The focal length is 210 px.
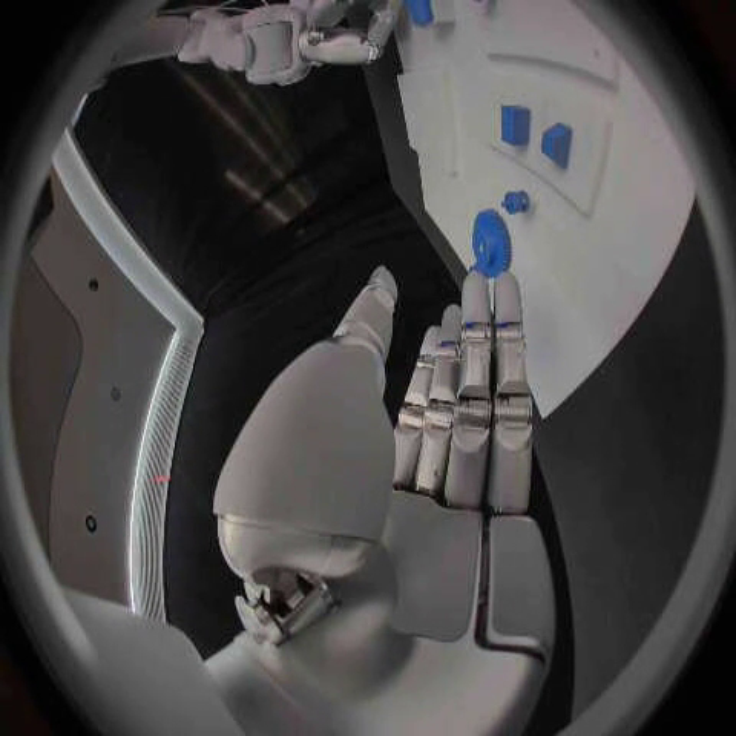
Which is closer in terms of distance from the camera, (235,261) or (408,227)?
(408,227)

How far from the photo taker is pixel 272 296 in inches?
39.87

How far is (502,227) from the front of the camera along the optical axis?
159 mm

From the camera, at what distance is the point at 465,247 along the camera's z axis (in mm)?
264

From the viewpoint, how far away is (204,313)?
49.32 inches

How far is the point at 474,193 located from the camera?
188 mm

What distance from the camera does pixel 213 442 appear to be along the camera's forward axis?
86.6cm

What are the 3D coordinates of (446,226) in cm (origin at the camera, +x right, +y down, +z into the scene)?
(12.3, -18.8, 30.2)

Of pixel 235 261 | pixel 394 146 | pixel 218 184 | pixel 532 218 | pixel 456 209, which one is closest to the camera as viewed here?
pixel 532 218

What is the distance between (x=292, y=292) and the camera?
0.965m

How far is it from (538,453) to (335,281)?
87.4 centimetres

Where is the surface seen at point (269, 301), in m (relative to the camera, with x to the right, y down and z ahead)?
(-0.548, -0.285, 1.011)

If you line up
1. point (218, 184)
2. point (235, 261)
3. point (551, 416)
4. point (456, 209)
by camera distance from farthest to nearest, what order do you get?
point (235, 261) → point (218, 184) → point (456, 209) → point (551, 416)

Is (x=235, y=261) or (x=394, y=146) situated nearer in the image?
(x=394, y=146)

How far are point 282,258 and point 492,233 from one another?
3.929 ft

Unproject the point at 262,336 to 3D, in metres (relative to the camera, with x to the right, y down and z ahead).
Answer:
(-0.538, -0.125, 0.943)

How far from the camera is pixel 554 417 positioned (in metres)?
0.177

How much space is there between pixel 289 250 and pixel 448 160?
3.578ft

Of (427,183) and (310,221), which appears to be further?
(310,221)

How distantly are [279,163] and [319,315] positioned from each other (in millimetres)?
652

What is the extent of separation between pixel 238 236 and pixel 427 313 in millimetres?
1118

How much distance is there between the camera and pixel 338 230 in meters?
1.001

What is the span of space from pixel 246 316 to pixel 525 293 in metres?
1.248
